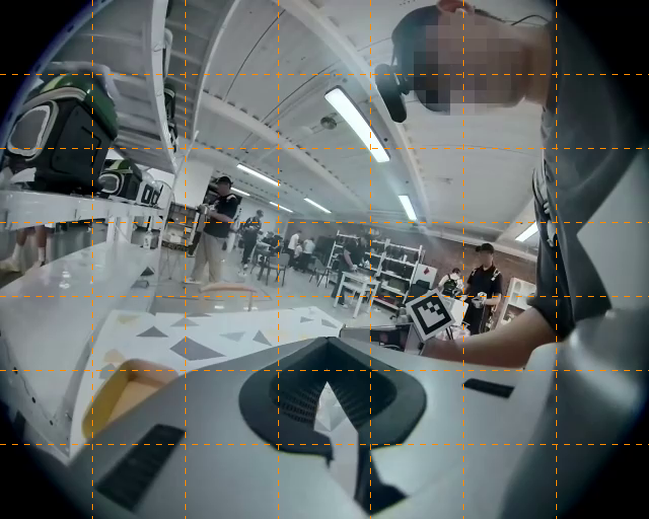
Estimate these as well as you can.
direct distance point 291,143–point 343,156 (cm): 103
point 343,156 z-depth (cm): 259
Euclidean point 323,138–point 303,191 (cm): 267
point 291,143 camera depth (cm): 250
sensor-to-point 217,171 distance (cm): 413
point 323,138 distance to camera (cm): 221
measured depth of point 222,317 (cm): 42
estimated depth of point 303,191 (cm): 479
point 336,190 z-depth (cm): 418
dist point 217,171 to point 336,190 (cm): 405
